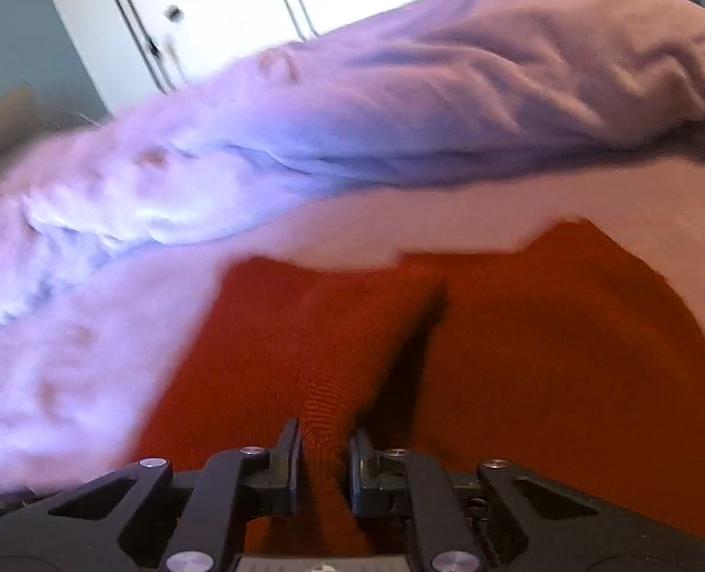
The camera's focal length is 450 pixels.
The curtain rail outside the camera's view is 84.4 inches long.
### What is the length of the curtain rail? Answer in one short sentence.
The curtain rail is 84.4 inches long.

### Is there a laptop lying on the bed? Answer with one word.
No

### I need to know which is nearer the camera, the spot at (29,58) or the garment at (528,371).
garment at (528,371)

### The spot at (220,197) and the duvet at (438,99): which of them is farther from the lens?
spot at (220,197)

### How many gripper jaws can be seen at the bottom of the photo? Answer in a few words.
Two jaws

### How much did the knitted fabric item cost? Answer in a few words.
Can't tell from the photo

